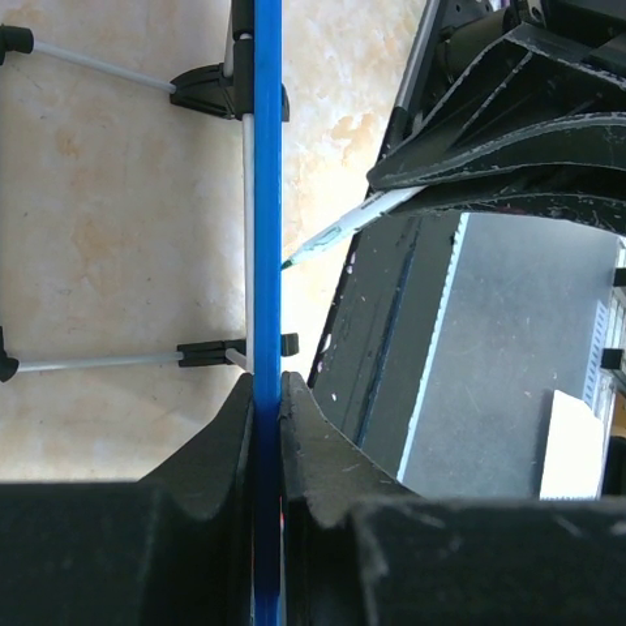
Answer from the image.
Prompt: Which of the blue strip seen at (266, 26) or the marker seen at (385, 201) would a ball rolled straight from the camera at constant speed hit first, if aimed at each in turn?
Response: the blue strip

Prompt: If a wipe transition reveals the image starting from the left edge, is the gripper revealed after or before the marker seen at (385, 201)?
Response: before

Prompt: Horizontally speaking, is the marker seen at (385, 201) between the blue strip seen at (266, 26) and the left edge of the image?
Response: no

